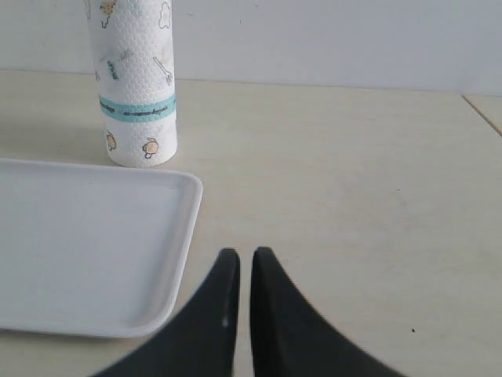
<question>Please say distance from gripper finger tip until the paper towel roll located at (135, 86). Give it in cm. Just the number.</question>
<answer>31.9</answer>
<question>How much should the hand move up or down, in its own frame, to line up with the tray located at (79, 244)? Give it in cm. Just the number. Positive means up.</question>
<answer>-11.0</answer>
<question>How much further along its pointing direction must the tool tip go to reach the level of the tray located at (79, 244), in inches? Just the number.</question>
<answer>8.0</answer>
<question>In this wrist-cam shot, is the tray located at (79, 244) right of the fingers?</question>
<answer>no</answer>
